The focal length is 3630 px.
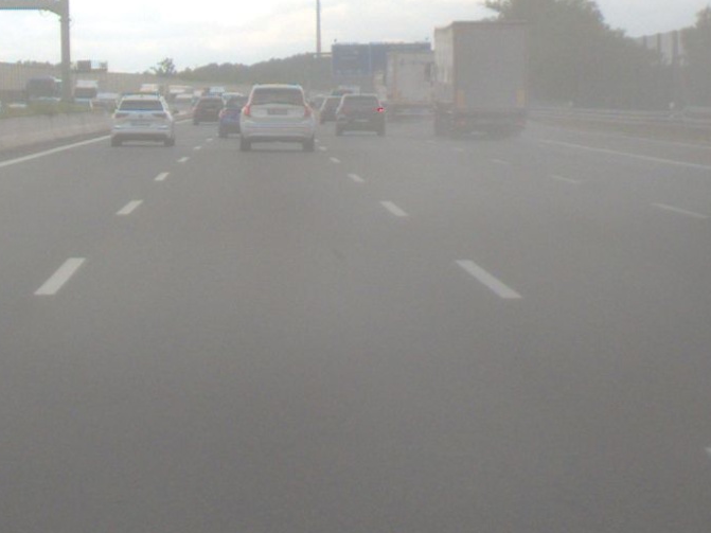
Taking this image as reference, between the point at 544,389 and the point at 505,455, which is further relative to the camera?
the point at 544,389

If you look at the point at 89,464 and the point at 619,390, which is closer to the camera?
the point at 89,464

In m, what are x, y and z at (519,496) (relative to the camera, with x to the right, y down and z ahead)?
(0.62, 0.86, 13.78)

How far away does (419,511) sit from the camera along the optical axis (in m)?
13.3

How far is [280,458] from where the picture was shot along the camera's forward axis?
49.8 ft

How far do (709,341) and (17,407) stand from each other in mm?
6357

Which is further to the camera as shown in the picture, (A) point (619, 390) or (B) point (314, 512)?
(A) point (619, 390)

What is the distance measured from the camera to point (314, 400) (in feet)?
59.1

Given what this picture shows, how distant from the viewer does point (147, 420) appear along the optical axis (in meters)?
17.0

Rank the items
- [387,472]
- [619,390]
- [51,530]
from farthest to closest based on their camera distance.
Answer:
1. [619,390]
2. [387,472]
3. [51,530]

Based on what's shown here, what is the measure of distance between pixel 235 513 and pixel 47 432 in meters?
3.29

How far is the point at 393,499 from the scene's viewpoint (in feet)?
44.9

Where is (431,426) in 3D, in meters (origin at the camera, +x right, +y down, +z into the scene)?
(0.35, 0.73, 16.69)

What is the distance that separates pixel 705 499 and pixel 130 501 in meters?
2.17

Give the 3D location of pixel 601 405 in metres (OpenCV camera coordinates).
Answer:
(1.20, 0.68, 17.87)

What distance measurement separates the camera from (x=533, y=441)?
16.2 m

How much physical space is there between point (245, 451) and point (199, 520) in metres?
2.18

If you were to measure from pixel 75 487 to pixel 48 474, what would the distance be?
0.65m

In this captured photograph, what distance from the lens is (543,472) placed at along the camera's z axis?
14758 millimetres

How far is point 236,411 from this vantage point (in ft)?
57.3

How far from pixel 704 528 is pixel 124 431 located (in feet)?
13.8

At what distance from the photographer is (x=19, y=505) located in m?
13.5

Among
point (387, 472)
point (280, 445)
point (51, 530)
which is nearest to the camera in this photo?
point (51, 530)
